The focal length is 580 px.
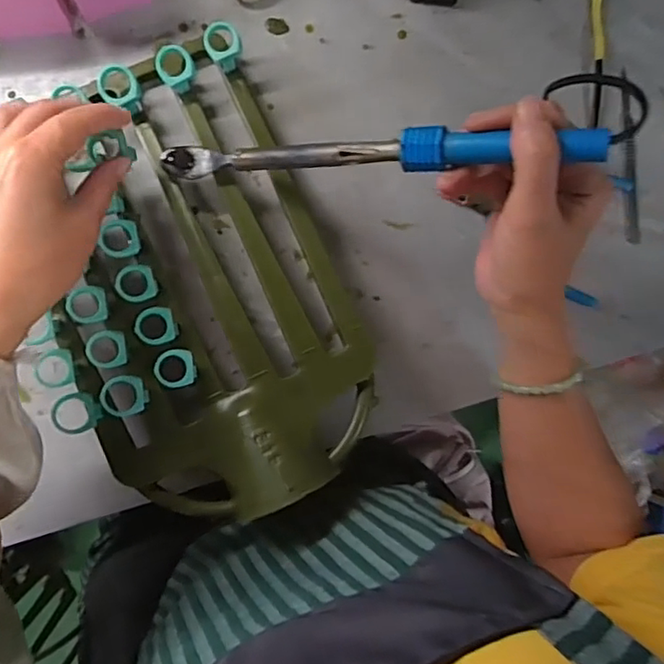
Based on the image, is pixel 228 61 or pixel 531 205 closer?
pixel 531 205

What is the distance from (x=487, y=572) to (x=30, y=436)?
264mm

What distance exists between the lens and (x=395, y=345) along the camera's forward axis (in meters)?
0.461

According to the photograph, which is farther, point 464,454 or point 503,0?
point 464,454

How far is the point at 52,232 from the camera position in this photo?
310 millimetres

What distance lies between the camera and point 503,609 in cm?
27.7

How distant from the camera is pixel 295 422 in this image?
0.397 metres

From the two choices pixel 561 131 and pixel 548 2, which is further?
pixel 548 2

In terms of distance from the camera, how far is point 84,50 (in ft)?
1.435

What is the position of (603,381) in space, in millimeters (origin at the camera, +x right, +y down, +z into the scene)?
(426, 78, 927)

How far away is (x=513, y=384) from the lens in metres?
0.390

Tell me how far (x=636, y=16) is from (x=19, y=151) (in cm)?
50.1

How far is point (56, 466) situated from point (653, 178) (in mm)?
531

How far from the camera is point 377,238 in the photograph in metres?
0.458

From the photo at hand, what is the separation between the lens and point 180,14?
441mm

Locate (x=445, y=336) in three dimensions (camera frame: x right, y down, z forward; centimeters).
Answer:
(8.9, 0.4, 46.1)

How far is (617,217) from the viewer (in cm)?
49.4

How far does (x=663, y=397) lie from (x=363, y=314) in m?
0.627

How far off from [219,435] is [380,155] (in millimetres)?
211

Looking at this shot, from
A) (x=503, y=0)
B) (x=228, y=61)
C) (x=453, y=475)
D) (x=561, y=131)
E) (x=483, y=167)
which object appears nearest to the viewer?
(x=561, y=131)

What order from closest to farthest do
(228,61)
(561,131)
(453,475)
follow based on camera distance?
(561,131) → (228,61) → (453,475)

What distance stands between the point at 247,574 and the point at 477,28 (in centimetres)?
45.5

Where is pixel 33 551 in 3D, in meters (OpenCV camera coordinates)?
(-0.565, 0.416, 1.063)
